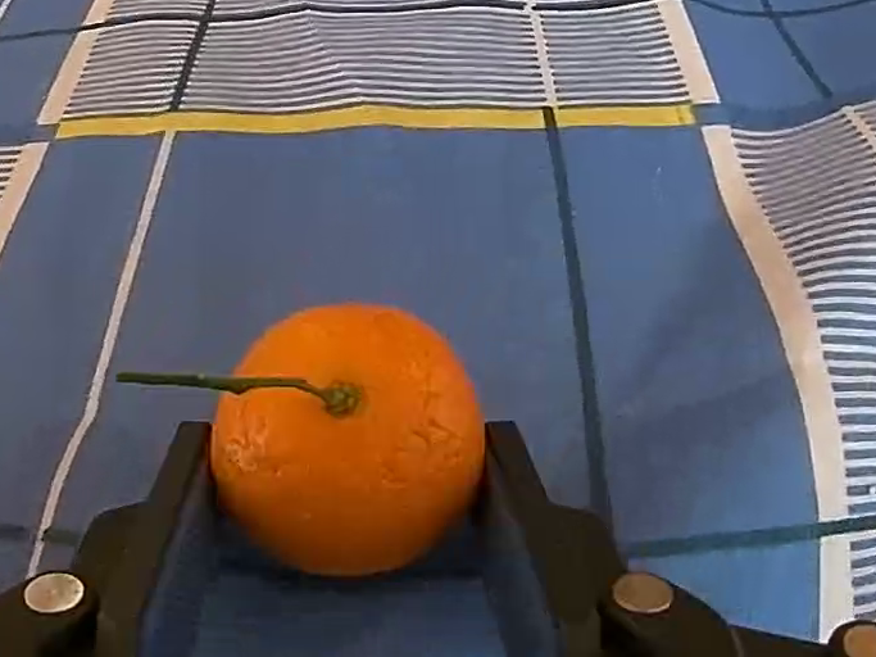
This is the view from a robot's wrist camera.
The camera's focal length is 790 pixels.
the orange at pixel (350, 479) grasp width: 0.037 m
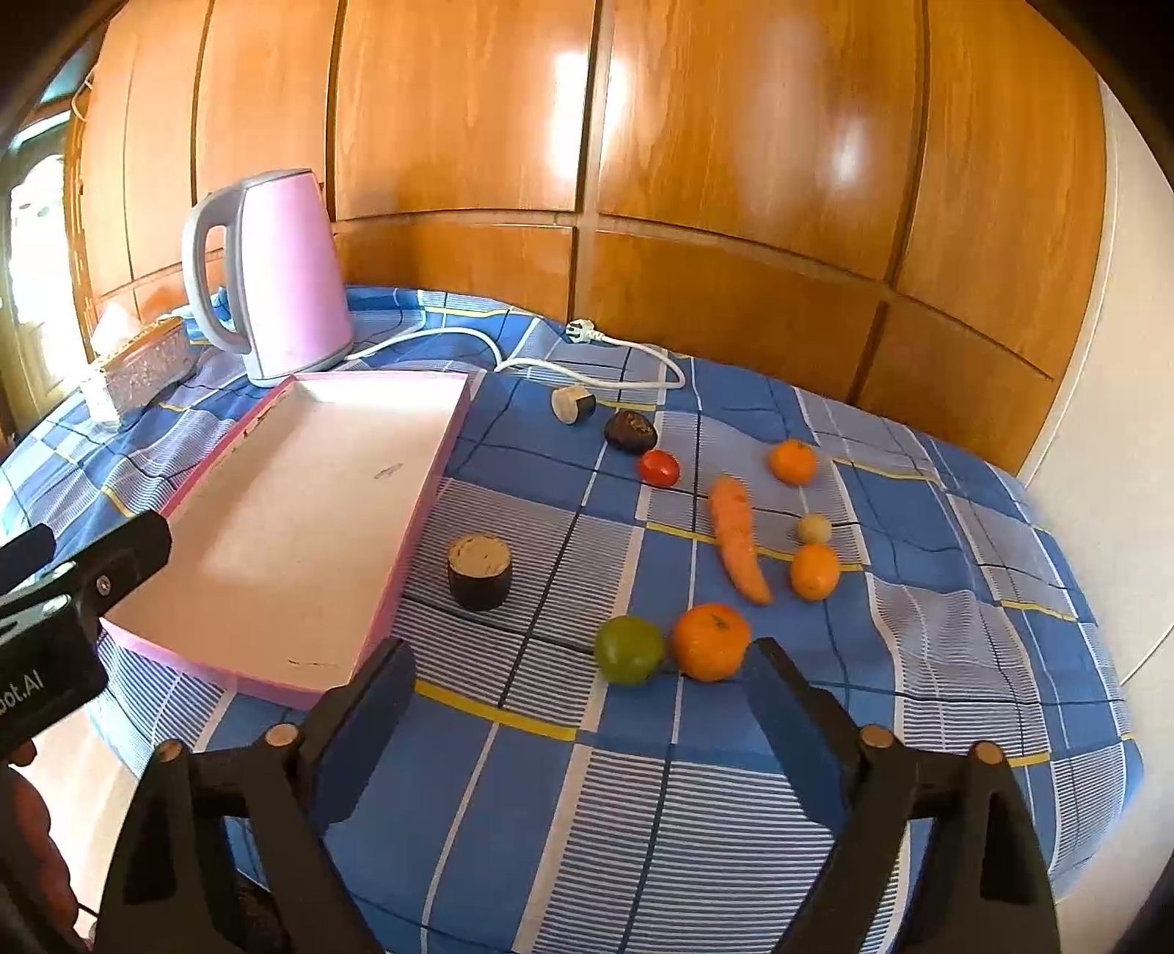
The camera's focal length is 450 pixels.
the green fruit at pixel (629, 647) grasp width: 0.032 m
